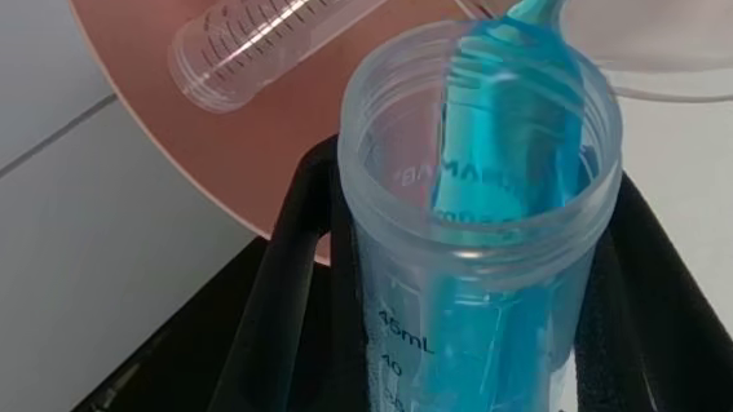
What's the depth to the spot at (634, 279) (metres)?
Close to 0.098 m.

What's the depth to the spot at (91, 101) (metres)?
Close to 0.427 m.

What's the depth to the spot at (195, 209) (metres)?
Close to 0.638 m.

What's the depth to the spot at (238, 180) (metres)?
Close to 0.274 m.

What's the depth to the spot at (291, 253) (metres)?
Close to 0.104 m.

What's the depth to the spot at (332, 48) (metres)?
Close to 0.282 m.

